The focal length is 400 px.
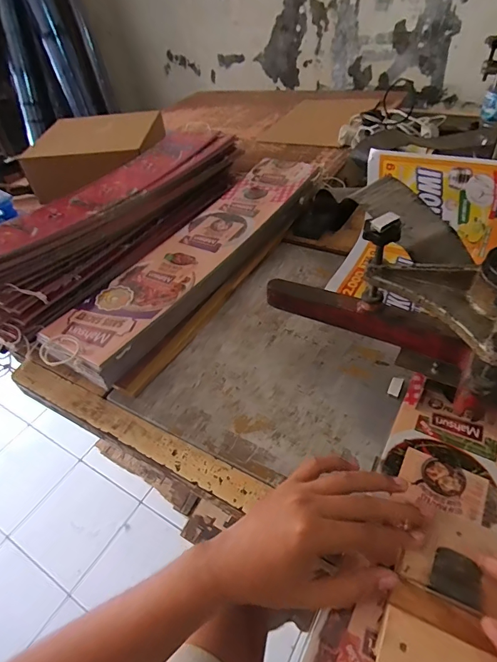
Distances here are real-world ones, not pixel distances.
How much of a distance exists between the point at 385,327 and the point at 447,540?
0.679ft

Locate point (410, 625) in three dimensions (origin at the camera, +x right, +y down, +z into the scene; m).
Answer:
(0.114, 0.207, 0.278)

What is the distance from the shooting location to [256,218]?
674mm

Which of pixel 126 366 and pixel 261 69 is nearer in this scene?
pixel 126 366

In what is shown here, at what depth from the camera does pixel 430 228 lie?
1.432ft

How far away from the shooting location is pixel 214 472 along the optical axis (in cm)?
41.4

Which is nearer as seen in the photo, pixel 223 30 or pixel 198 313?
pixel 198 313

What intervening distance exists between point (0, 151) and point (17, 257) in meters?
2.153

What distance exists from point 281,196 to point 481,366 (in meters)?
0.484

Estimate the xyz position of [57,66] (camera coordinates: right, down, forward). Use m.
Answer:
(-0.885, -1.231, 1.841)

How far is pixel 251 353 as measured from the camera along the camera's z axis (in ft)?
1.735

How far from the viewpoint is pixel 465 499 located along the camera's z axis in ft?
1.195

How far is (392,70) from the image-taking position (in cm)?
149.6

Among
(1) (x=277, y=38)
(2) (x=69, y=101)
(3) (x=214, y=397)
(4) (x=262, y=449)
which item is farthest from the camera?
(2) (x=69, y=101)

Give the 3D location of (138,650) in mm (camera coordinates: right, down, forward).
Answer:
(-90, 261, 323)

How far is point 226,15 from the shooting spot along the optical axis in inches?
68.08

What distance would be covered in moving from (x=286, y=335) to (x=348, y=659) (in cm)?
34.5

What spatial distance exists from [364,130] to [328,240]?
380 mm

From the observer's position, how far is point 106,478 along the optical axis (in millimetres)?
1362

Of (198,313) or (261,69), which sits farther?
(261,69)

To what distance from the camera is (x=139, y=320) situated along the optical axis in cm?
52.1

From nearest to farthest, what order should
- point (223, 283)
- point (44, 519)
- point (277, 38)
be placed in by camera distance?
point (223, 283) < point (44, 519) < point (277, 38)

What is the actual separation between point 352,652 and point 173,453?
0.237 metres
